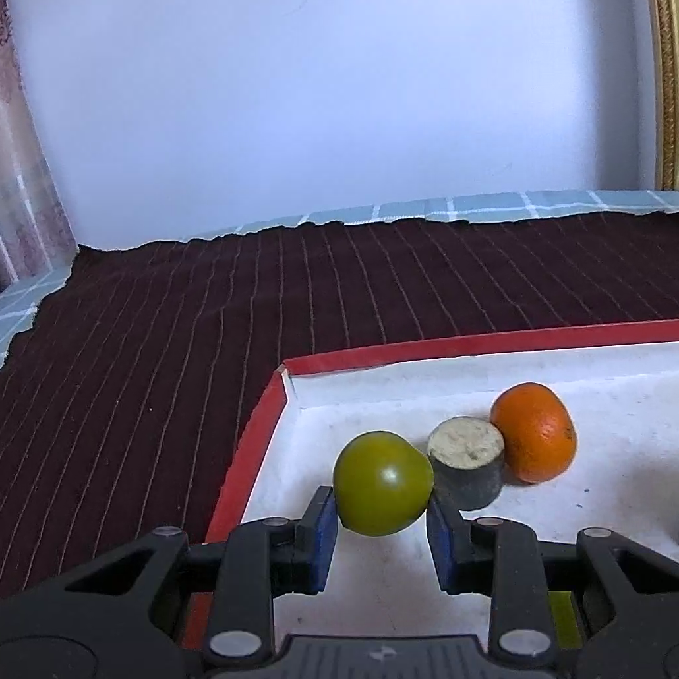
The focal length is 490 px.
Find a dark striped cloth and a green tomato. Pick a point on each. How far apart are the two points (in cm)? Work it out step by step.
Dark striped cloth: at (106, 428), depth ≈ 29.4 cm
Green tomato: at (384, 481), depth ≈ 13.8 cm
Offset in the image plane ≈ 18.6 cm
Depth offset = 29.4 − 13.8 = 15.6 cm
Straight-line distance = √(offset in the image plane² + depth offset²) = √(18.6² + 15.6²) = 24.3 cm
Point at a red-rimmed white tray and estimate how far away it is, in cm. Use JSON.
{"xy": [662, 401], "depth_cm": 23.9}
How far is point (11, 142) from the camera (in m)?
0.786
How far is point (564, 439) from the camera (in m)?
0.196
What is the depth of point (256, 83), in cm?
72.5
